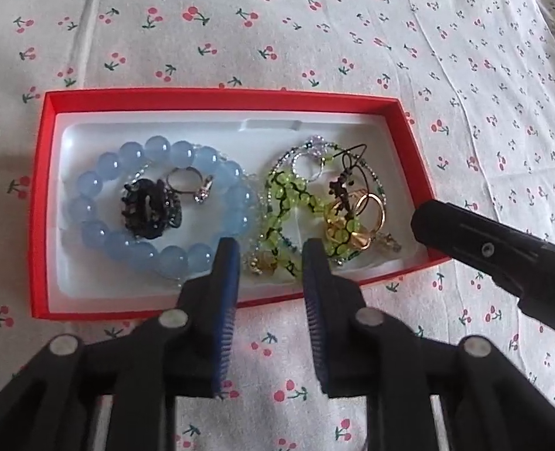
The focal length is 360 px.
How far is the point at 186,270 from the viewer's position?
137mm

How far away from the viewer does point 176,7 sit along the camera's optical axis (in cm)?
20.0

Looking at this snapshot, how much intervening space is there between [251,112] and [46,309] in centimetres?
12.4

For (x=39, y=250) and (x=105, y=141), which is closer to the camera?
(x=39, y=250)

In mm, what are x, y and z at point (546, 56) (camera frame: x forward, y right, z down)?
(375, 400, -223)

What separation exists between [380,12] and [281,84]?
15.8 centimetres

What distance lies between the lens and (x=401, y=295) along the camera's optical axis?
8.19 inches

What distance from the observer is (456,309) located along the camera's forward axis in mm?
214

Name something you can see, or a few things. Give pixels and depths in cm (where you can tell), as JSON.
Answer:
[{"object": "pale blue bead bracelet", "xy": [90, 233]}, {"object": "green bead bracelet", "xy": [278, 202]}, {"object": "red box", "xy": [41, 202], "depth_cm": 11.6}, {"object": "silver ring", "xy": [190, 182]}]

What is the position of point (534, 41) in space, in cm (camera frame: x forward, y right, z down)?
(37.2, 37.7, -24.3)

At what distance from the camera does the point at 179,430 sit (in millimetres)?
153

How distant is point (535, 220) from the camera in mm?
272

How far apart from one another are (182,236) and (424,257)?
4.58 inches

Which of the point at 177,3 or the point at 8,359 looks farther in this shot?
the point at 177,3

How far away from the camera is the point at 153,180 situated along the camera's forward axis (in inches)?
5.72

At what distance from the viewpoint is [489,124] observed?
283 millimetres

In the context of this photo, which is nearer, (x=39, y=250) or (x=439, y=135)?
(x=39, y=250)

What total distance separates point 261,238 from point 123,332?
0.08m
